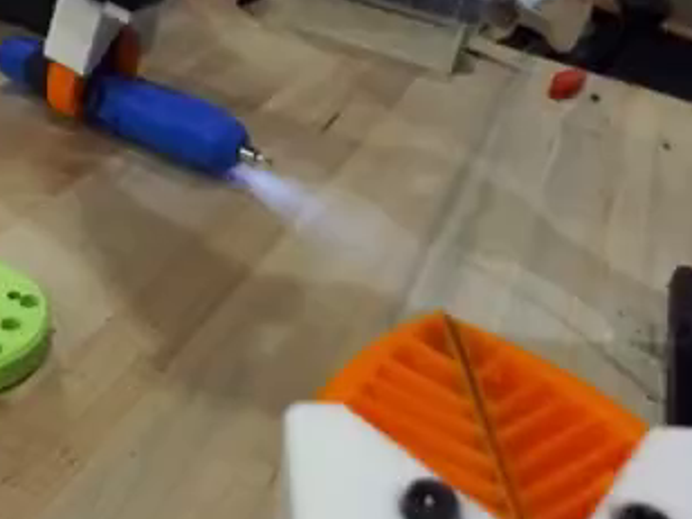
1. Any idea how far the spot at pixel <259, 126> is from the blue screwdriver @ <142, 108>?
0.124 m.
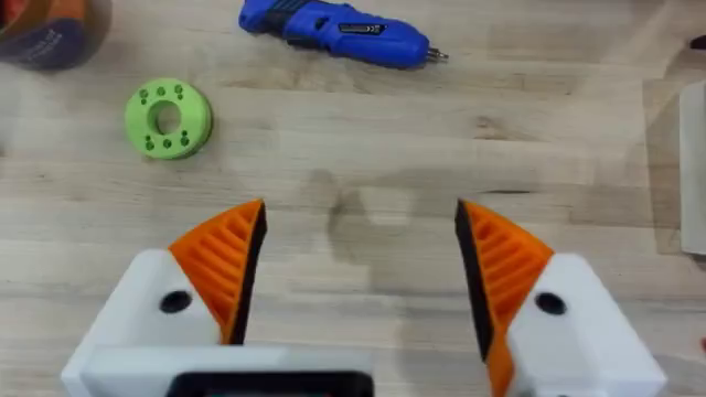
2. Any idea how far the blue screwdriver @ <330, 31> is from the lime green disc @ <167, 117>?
0.207 m.
